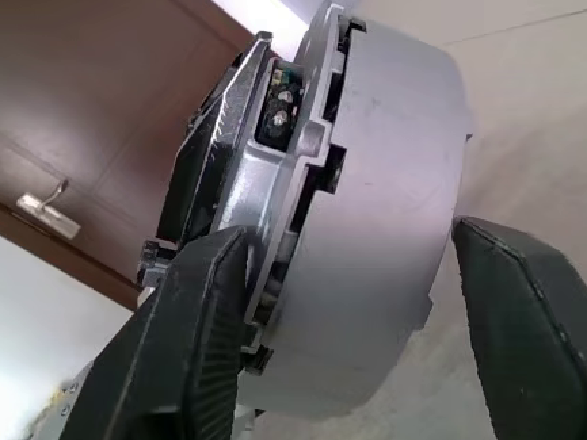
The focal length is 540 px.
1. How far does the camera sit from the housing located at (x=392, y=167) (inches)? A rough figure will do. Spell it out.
Four inches
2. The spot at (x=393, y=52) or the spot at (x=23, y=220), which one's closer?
The spot at (x=393, y=52)
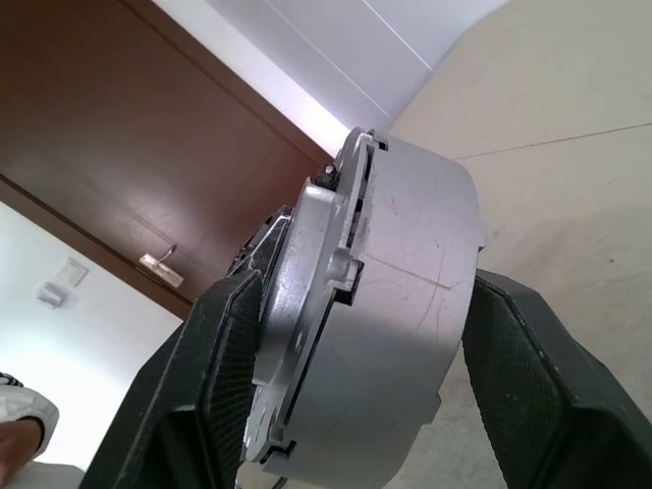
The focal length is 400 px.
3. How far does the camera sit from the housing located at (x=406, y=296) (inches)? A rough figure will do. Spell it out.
Three inches
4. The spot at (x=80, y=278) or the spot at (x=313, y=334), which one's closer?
The spot at (x=313, y=334)
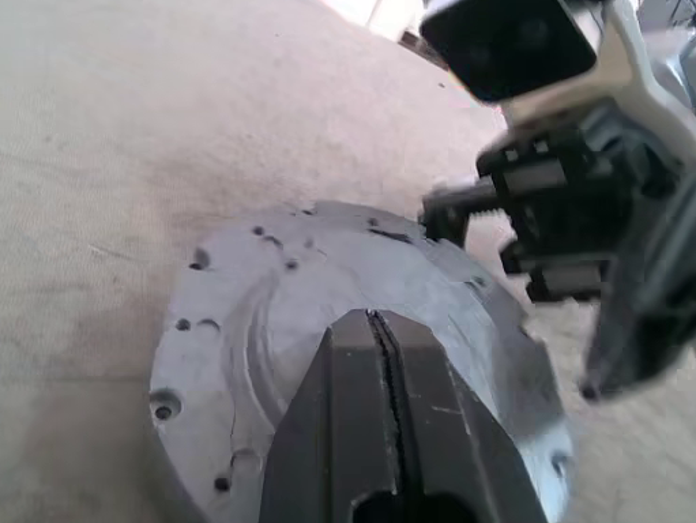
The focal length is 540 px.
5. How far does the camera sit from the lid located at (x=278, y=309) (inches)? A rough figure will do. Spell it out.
Four inches
